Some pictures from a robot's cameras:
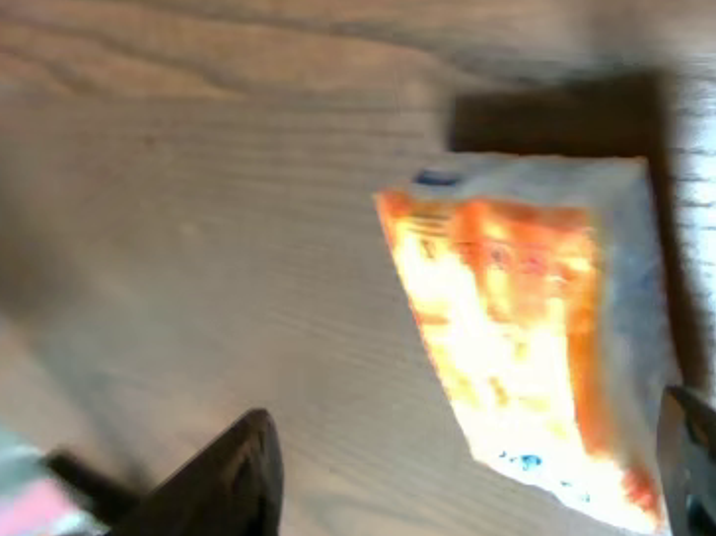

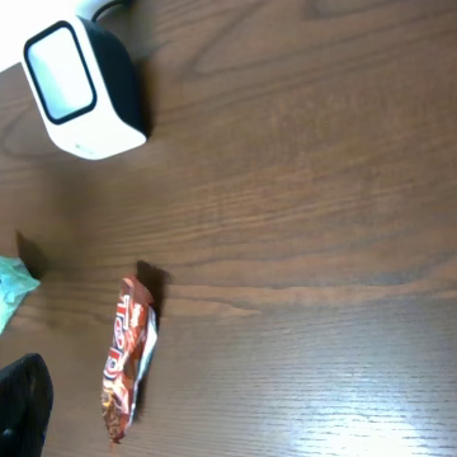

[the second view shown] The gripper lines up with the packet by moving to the left.
